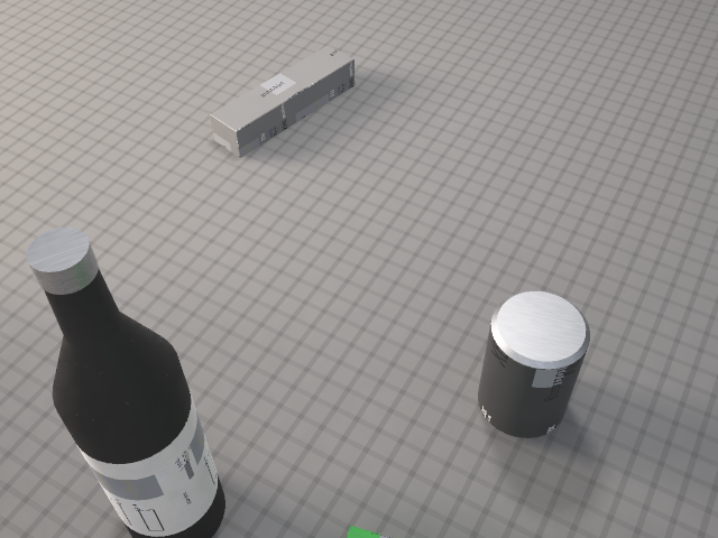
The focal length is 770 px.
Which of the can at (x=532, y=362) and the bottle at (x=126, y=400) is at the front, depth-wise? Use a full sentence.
Of the can at (x=532, y=362) and the bottle at (x=126, y=400), the one in front from the camera's view is the bottle.
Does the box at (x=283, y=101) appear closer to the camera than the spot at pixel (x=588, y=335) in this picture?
No
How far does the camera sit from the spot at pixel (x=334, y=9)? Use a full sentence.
Measured from the camera, the spot at pixel (x=334, y=9) is 42.8 inches away.
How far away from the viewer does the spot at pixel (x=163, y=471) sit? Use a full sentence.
The camera sees the spot at pixel (x=163, y=471) at a depth of 19.2 inches.
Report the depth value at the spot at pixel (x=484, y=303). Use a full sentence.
Along the camera's viewing axis, the spot at pixel (x=484, y=303) is 29.0 inches out.
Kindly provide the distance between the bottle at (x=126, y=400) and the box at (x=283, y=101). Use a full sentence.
The vector from the bottle at (x=126, y=400) to the box at (x=283, y=101) has a length of 20.7 inches.
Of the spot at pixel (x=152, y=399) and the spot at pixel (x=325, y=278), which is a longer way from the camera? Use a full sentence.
Given the spot at pixel (x=152, y=399) and the spot at pixel (x=325, y=278), the farther one from the lens is the spot at pixel (x=325, y=278).
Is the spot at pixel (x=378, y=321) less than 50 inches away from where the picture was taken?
Yes
